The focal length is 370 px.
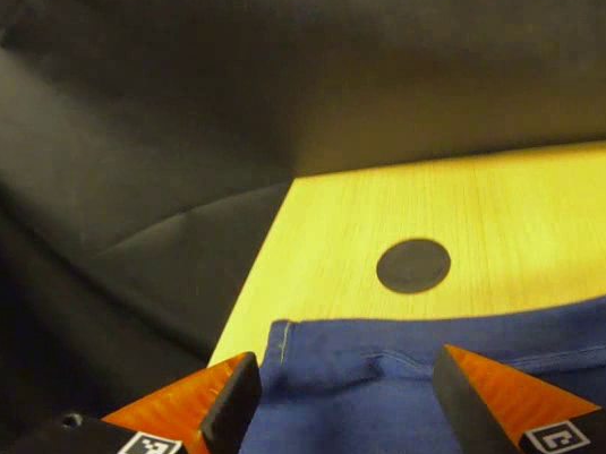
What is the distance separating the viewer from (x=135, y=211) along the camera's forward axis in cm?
44.6

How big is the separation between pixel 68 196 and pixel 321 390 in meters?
0.433

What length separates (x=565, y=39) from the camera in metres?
0.217

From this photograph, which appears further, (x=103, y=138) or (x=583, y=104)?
(x=103, y=138)

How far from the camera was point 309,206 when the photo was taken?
353mm

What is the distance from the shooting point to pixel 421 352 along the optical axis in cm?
19.8

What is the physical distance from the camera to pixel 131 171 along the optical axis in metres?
0.408

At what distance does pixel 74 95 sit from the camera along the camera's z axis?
345 millimetres

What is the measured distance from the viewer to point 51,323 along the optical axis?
0.429m

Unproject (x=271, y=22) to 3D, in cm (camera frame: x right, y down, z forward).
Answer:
(-3.3, -20.0, 26.8)

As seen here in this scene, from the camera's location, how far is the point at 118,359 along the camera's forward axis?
19.63 inches

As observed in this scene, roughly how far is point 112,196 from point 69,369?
0.307 meters

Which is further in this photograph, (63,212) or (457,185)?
(63,212)

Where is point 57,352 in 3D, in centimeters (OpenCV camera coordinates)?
(-37.1, 21.7, 41.9)

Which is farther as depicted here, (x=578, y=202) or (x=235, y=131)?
(x=235, y=131)

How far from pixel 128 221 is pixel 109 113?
0.169 meters

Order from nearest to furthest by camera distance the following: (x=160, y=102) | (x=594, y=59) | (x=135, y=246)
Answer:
(x=594, y=59) < (x=160, y=102) < (x=135, y=246)

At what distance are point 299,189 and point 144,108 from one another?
0.657 ft

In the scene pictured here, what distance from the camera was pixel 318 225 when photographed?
327 millimetres

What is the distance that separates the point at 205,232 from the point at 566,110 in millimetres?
444

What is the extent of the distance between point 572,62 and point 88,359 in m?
0.745

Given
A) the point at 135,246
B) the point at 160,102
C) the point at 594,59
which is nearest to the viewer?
the point at 594,59

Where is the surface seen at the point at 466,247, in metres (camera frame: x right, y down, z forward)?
(0.123, 0.019, 0.254)
